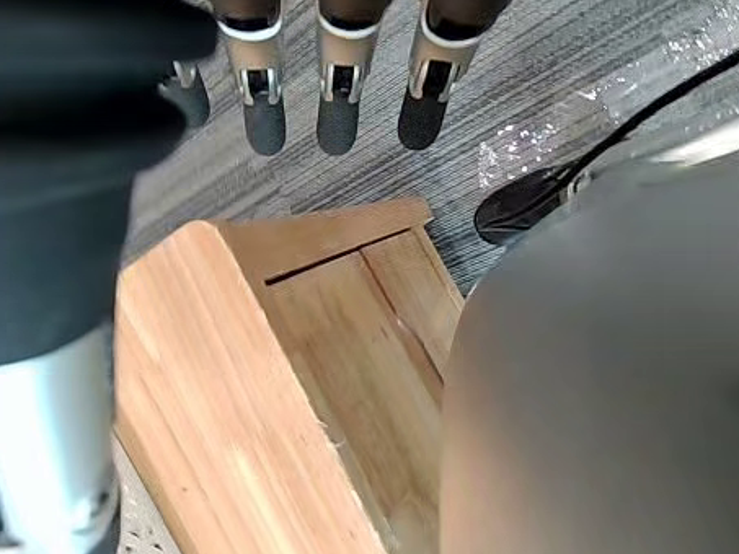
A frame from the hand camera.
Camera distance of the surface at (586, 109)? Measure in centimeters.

about 58.6 centimeters

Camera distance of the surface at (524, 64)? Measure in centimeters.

about 59.2 centimeters

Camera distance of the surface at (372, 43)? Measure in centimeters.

about 14.5 centimeters

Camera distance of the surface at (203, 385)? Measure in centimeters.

about 24.4 centimeters

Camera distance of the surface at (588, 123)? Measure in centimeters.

about 58.8 centimeters

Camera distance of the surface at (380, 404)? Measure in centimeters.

about 31.4 centimeters

